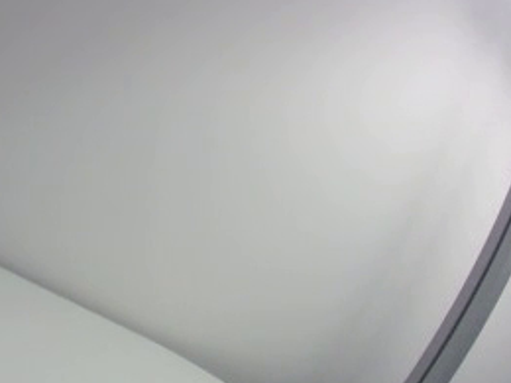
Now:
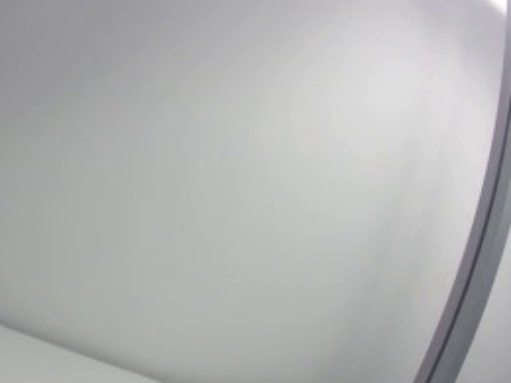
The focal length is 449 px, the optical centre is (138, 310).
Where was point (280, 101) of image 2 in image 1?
[316, 87]
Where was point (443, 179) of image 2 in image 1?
[464, 188]
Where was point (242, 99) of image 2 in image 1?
[279, 80]
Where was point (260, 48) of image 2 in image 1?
[303, 31]
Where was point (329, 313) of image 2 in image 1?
[334, 300]
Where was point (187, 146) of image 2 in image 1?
[218, 119]
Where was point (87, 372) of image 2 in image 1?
[94, 329]
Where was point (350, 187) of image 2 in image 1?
[373, 182]
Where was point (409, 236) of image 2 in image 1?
[423, 238]
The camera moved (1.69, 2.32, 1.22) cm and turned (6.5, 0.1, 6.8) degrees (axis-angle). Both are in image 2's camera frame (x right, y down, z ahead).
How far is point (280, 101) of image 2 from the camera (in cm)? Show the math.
Match in image 1: (316, 87)
Lens distortion: too large to triangulate
Depth by eye ≈ 71.9 cm
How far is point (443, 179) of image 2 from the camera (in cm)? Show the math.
Match in image 1: (464, 188)
Lens distortion: too large to triangulate
Depth by eye ≈ 76.0 cm
